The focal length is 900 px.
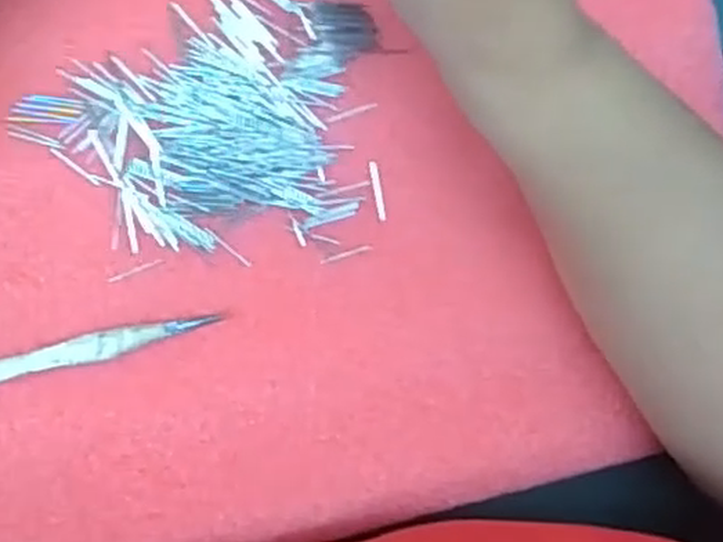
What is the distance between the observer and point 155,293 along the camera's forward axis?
334mm

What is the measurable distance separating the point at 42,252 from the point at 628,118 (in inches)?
8.25

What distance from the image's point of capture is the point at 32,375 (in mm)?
325

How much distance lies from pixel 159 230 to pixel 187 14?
0.08 metres

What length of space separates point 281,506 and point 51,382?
0.326 feet

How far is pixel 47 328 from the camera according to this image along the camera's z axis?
32.9 centimetres

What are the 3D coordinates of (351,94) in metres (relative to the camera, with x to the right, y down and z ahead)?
(-0.004, -0.067, 0.346)

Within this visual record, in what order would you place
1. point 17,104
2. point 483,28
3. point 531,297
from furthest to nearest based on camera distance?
point 531,297
point 17,104
point 483,28

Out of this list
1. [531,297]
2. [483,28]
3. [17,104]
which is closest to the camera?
[483,28]

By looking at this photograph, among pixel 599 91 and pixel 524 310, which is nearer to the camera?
pixel 599 91

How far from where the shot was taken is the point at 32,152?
0.33 metres

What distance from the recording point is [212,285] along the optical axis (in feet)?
1.11

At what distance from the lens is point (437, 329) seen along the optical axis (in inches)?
14.01

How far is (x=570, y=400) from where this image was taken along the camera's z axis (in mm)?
366

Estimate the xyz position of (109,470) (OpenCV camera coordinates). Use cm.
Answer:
(-9.5, 7.6, 33.5)

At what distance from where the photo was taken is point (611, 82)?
298 millimetres

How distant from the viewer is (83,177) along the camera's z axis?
328 millimetres

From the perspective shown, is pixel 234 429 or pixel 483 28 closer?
pixel 483 28

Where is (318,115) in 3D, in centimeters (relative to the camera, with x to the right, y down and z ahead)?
(-1.6, -5.9, 34.4)

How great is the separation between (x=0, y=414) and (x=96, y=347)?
0.145 feet

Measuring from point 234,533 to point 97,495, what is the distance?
54 mm

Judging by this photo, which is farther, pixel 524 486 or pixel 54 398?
pixel 524 486

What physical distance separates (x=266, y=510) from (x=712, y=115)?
0.24m
